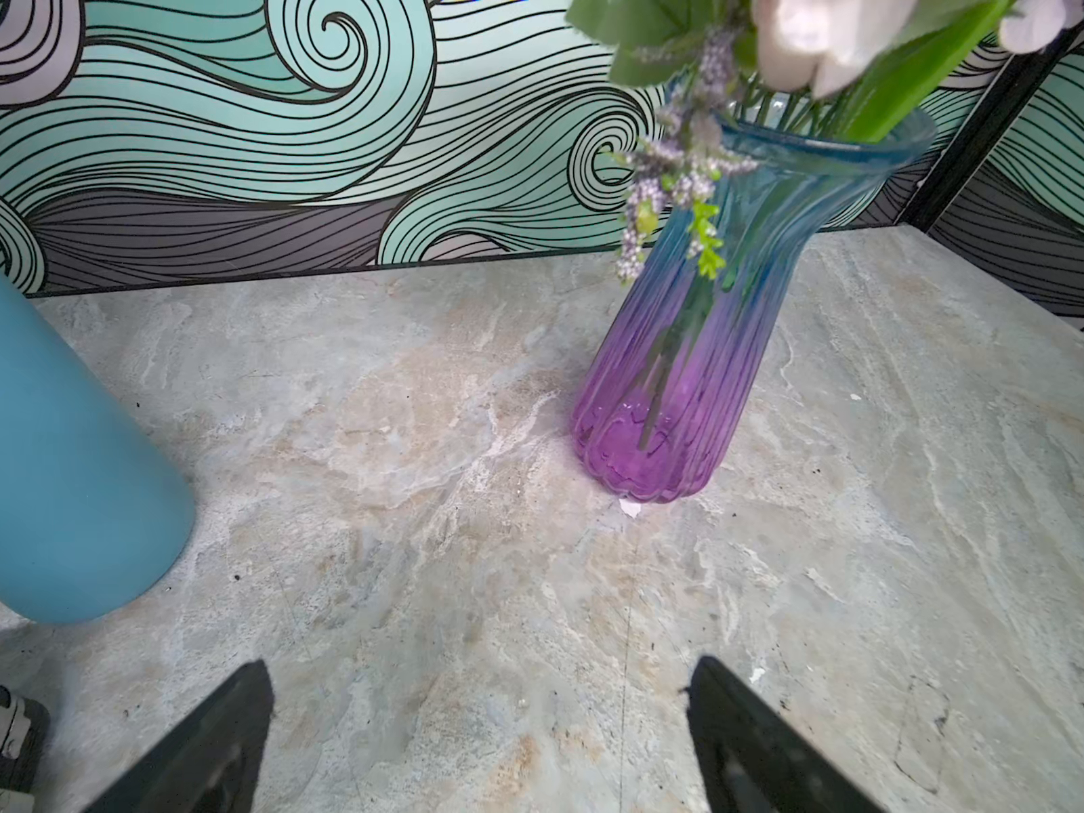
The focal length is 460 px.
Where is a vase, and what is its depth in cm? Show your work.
Pixel: (670, 379)
Edge pixels: (599, 479), (822, 140)
Size in the image = sqrt((822 - 599)^2 + (479 - 140)^2) = 406 px
Actual size: about 20.9 cm
Distance = focal length * actual size / size in the image = 460 * 20.9 / 406 = 23.7 cm
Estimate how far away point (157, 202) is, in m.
0.448
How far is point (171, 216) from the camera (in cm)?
45.8
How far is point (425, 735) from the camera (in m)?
0.235
